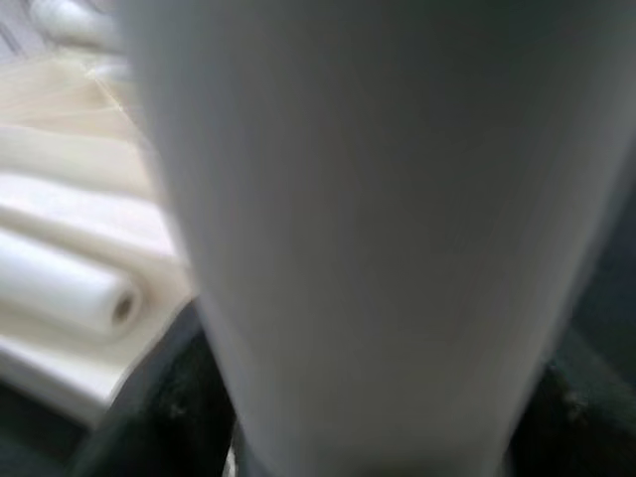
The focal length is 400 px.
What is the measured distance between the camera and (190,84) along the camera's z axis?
4.4 centimetres

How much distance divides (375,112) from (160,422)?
0.165ft

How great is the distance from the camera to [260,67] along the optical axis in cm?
4.0

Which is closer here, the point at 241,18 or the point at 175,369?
the point at 241,18

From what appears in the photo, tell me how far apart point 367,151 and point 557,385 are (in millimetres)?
45

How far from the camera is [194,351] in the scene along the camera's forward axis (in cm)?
6.1

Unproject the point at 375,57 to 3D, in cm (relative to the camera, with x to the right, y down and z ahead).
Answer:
(0.6, -1.7, 3.8)

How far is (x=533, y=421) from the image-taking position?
2.40 inches

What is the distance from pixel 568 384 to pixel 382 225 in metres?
0.038

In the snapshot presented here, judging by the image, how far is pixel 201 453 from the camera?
2.42 inches

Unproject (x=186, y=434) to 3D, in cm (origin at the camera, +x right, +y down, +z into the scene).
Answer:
(-1.9, 3.0, 5.9)

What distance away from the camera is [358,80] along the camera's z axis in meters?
0.039

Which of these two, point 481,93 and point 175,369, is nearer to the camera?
point 481,93

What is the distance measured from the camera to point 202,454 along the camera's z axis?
0.062 metres

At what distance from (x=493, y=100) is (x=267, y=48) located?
0.023 m

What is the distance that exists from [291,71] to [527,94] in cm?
2.4

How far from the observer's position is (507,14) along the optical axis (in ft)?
0.118

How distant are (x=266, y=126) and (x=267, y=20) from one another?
0.033 ft

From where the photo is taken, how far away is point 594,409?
54 millimetres

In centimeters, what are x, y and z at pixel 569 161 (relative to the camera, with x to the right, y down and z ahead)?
(2.9, -0.8, 4.6)
